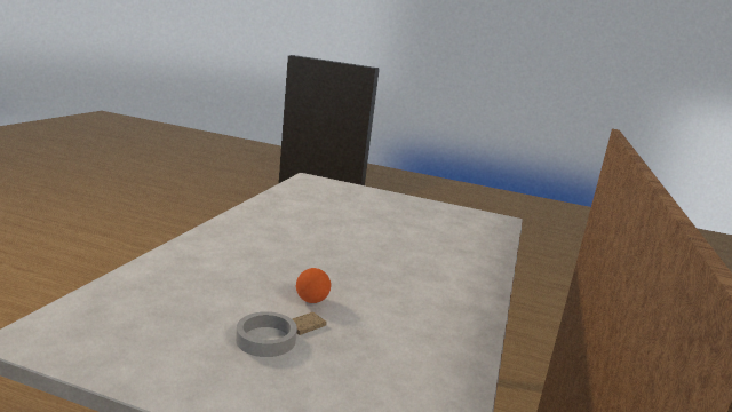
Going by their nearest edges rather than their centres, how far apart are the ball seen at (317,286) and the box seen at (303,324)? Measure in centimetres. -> 3
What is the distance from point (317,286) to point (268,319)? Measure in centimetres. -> 11
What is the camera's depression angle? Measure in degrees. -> 19
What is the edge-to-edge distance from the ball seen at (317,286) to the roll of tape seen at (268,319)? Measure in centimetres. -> 8
